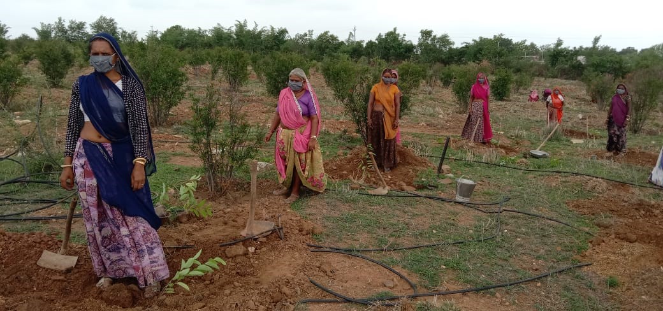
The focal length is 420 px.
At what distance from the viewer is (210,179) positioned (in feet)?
16.1

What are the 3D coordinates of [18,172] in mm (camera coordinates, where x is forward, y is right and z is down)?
(5574, -4123, 223)

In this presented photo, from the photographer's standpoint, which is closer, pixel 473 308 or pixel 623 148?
pixel 473 308

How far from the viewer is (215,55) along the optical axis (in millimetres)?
19453

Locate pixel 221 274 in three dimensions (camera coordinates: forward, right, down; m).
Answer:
(3.10, -0.81, 0.88)

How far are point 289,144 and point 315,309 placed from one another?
2269 mm

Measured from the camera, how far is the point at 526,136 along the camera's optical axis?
32.5 ft

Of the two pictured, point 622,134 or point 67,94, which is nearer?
point 622,134

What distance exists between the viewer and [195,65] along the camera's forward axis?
21.8 metres

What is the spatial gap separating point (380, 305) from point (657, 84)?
11.6 metres

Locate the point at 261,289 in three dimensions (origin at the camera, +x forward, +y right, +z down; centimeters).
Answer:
(296, -49, 93)

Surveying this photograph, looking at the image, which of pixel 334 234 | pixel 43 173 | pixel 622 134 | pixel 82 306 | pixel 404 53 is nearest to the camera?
pixel 82 306

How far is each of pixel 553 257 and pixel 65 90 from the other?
14.3m

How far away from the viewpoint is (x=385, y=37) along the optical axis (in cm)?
3419

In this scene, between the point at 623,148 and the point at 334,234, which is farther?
the point at 623,148

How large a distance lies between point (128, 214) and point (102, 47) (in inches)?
40.8

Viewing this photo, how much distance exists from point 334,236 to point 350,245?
0.23m

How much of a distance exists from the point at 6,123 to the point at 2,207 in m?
4.33

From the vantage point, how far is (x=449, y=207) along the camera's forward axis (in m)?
5.04

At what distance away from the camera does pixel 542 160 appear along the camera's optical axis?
753cm

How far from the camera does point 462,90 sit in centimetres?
1358

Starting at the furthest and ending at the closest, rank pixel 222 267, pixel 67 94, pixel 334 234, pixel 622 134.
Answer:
1. pixel 67 94
2. pixel 622 134
3. pixel 334 234
4. pixel 222 267

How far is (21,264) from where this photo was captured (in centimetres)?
303
